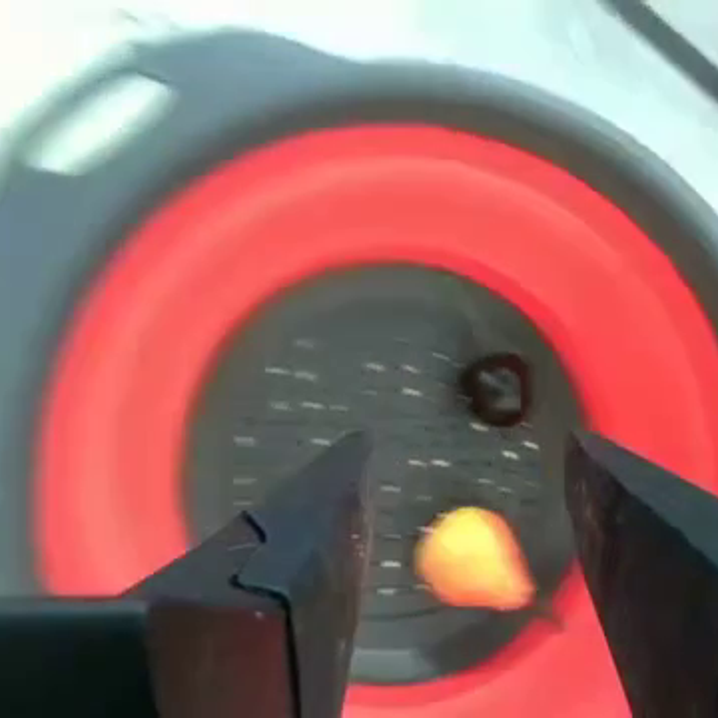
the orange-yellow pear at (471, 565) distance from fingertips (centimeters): 12
